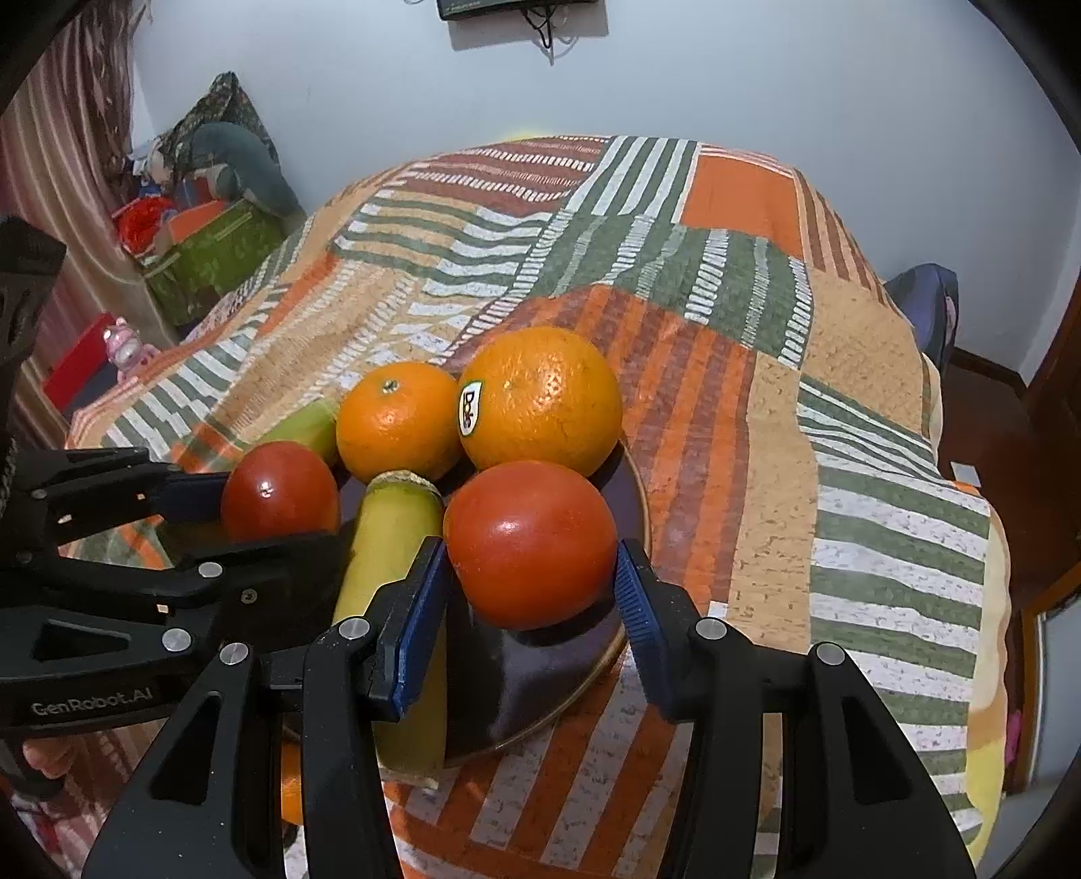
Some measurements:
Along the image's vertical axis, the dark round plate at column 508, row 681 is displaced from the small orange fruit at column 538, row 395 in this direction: down.
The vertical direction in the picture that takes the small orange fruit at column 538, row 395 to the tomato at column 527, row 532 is down.
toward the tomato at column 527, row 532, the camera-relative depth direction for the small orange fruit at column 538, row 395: closer
